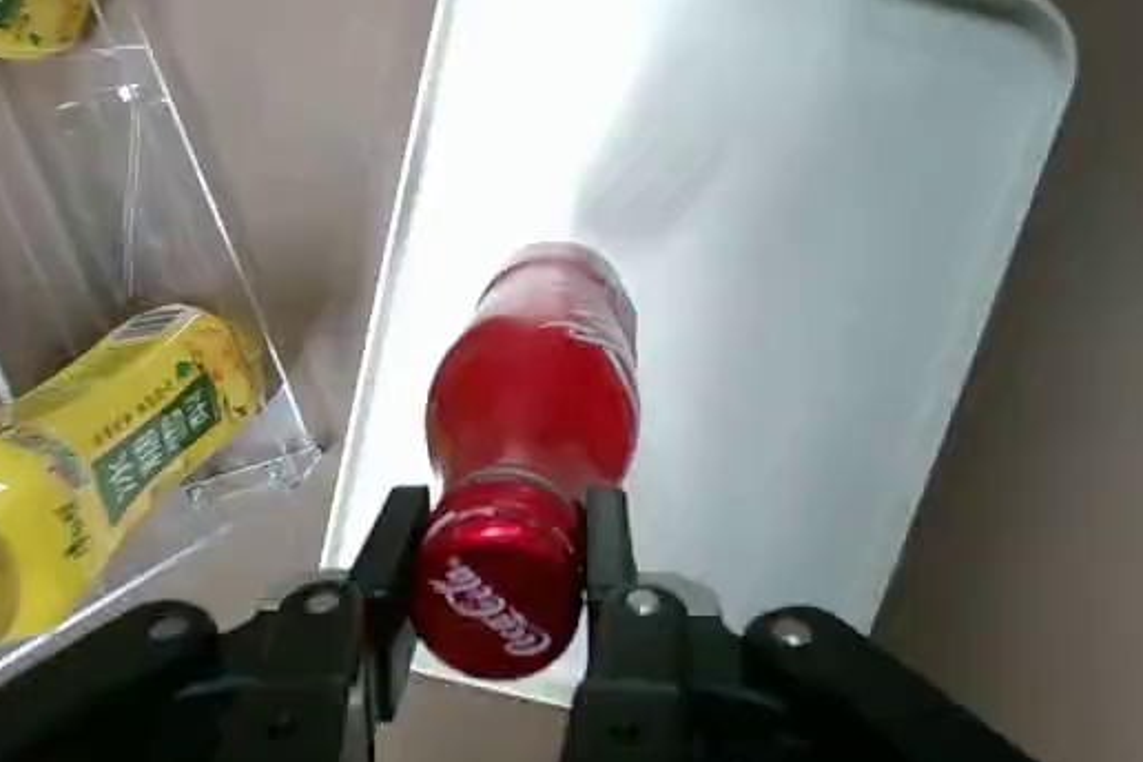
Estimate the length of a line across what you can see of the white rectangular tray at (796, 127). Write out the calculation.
Physical span ≈ 27.3 cm
Edges: (396, 205), (981, 332)
Apparent span = √((981 - 396)² + (332 - 205)²) = 599 px
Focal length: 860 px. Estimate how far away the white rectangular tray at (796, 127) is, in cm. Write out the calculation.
Depth = focal length × physical span / apparent span = 860 × 27.3 / 599 = 39.2 cm
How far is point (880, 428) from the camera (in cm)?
40.4
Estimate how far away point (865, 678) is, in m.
0.093
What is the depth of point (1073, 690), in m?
0.430
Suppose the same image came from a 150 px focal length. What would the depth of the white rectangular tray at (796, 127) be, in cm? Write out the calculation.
Depth = focal length × physical span / apparent span = 150 × 27.3 / 599 = 6.8 cm
